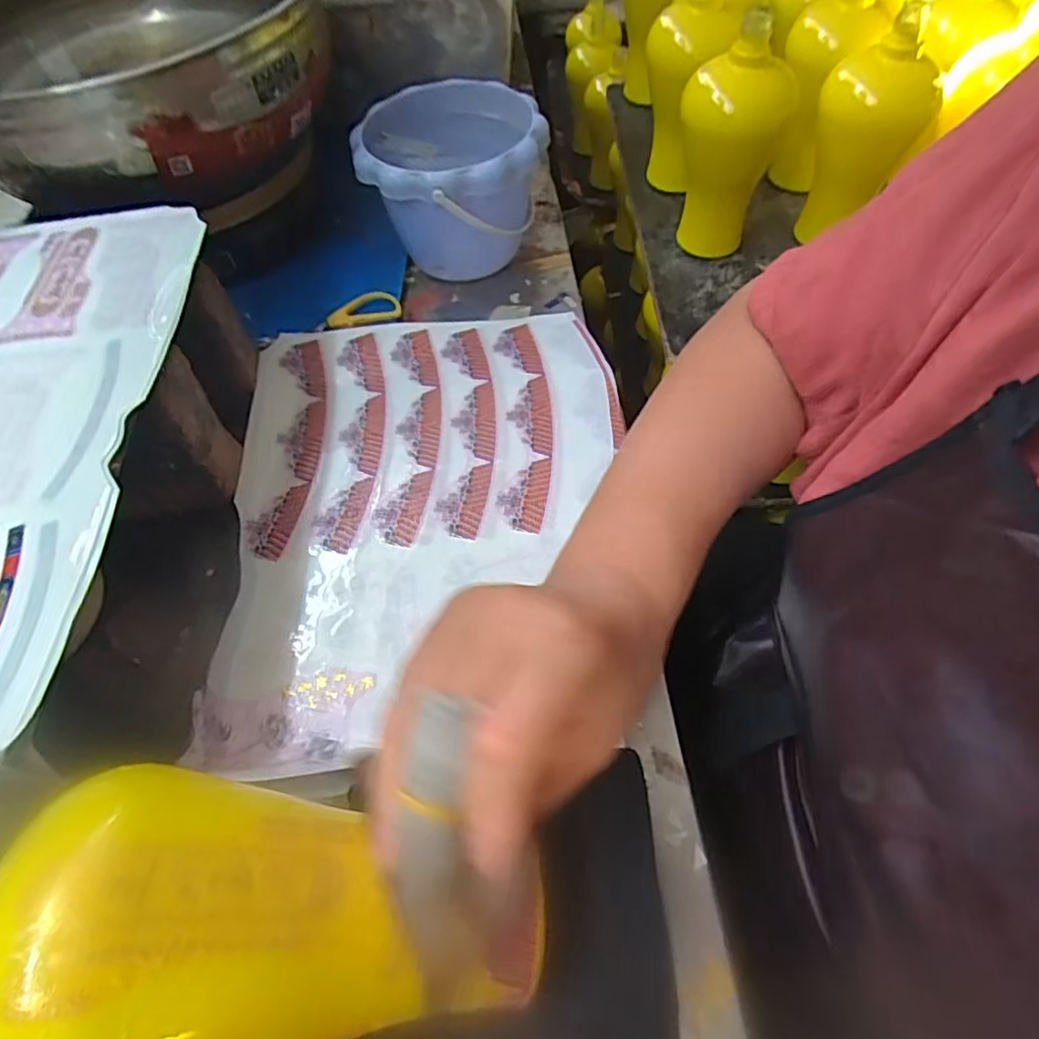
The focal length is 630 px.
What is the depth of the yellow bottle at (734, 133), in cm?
62.6
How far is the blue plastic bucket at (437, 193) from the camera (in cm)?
55.4
